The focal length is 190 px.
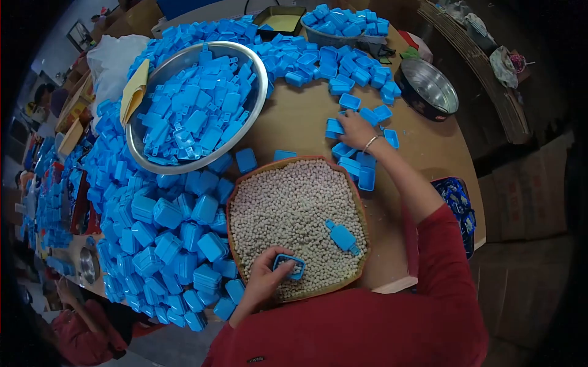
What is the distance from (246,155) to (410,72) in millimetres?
709

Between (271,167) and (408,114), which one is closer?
(271,167)

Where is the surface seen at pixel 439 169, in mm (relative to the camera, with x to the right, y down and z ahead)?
(456, -67, 458)

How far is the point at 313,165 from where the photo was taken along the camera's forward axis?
1.398ft

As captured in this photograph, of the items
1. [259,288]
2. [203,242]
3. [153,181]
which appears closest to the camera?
[259,288]

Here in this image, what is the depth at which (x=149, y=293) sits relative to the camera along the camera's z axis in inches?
12.82

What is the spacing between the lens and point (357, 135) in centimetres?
38.0

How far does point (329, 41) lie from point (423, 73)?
1.371 feet

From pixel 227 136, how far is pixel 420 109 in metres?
0.61

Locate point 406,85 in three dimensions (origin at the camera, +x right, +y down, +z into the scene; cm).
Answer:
(37.8, -35.3, 47.3)

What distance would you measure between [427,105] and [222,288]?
79.7 centimetres

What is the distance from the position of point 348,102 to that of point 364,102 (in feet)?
0.24

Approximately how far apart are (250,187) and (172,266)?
259 millimetres

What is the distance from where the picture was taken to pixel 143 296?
13.41 inches

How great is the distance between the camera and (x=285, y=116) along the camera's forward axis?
19.44 inches

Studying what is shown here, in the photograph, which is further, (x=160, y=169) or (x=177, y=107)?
(x=177, y=107)

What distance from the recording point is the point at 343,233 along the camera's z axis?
40.7 centimetres

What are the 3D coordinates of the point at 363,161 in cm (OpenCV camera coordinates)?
(17.5, -7.2, 44.2)

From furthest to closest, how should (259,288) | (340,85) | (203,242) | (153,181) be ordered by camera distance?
(340,85) > (153,181) > (203,242) > (259,288)

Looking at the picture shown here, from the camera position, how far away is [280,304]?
34.4cm

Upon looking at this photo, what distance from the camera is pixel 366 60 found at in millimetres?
504

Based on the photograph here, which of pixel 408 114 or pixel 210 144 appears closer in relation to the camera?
pixel 210 144

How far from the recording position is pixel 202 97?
385 mm
